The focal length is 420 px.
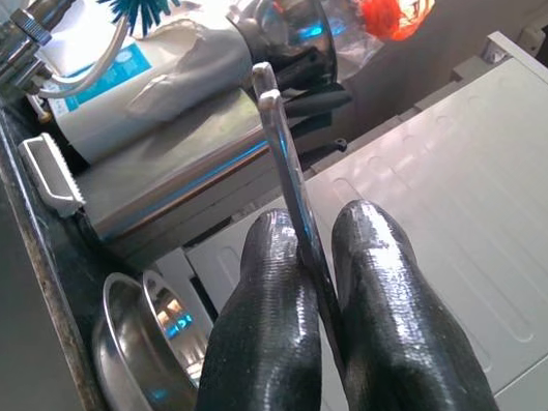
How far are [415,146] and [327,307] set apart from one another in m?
0.789

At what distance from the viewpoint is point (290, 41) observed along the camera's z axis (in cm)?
48.8

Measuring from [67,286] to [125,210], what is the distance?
0.408 feet

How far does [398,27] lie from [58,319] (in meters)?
0.468

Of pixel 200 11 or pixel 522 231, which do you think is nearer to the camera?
pixel 200 11

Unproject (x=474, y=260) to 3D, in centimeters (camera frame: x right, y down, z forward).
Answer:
(35.3, 9.6, 71.0)

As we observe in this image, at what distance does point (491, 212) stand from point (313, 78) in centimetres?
47.0

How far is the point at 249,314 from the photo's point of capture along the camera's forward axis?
0.064 meters

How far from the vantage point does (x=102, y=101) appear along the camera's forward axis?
0.444 m

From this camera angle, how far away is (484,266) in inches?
27.76

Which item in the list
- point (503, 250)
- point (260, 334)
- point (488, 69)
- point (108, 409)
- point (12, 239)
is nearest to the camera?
point (260, 334)

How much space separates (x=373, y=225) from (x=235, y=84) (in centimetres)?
43.5

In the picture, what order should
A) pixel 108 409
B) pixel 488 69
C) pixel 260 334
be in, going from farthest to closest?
1. pixel 488 69
2. pixel 108 409
3. pixel 260 334

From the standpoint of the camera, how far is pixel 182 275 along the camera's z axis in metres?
0.683

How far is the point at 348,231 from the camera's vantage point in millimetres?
82

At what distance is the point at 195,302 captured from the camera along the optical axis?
2.182 ft

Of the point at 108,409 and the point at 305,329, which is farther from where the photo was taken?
the point at 108,409

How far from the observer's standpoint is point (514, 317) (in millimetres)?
668

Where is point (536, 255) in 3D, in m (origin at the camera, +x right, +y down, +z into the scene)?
(0.467, 0.089, 0.714)

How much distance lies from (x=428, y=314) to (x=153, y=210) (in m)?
0.398

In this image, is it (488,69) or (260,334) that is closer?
(260,334)

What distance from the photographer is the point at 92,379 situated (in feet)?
0.843

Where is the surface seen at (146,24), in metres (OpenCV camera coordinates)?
(-0.101, -0.144, 0.332)
